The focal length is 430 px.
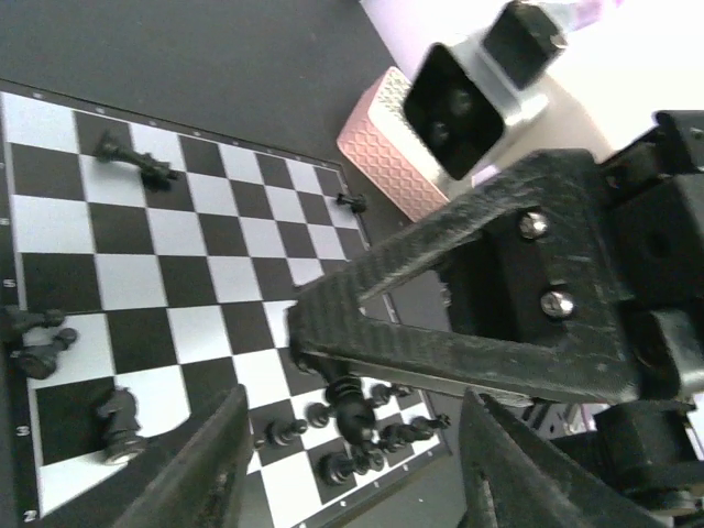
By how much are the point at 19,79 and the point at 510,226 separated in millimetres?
292

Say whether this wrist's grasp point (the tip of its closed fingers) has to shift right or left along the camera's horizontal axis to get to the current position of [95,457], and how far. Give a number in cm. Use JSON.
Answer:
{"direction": "left", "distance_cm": 11.1}

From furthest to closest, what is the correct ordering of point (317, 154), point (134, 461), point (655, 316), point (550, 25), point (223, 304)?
point (317, 154), point (223, 304), point (550, 25), point (655, 316), point (134, 461)

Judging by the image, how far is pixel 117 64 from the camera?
307 mm

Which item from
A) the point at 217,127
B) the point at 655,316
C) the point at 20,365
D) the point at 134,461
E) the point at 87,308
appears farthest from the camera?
the point at 217,127

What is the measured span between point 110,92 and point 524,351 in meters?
0.314

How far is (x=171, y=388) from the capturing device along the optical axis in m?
0.216

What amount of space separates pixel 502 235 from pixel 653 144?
1.66 inches

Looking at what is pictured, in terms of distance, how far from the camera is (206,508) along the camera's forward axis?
77mm

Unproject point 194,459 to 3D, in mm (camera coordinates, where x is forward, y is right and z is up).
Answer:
(70, -26, -31)

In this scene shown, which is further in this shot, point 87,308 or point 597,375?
point 87,308

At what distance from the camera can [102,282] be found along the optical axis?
0.216 meters

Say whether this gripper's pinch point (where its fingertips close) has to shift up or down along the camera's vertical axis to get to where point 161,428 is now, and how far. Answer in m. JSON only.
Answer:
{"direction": "down", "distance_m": 0.044}

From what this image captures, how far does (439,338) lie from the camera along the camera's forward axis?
0.102 meters

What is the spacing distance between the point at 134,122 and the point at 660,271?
0.957 ft

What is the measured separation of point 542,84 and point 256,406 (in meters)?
0.209

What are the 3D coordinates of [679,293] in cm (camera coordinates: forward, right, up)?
(9.5, 7.2, -0.6)

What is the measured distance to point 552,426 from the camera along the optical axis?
1.606ft

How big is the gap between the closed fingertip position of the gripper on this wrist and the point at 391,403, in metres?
0.236

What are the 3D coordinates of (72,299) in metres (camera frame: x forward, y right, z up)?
(0.203, -0.134, -0.016)

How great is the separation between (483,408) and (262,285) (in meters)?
0.221

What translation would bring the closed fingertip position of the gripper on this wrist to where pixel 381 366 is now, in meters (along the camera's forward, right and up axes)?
(0.007, 0.006, 0.009)

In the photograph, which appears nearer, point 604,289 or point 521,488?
point 521,488

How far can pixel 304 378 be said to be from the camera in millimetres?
274

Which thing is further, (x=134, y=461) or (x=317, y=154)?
(x=317, y=154)

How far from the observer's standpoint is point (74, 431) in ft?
0.593

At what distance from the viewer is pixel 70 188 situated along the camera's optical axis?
0.227m
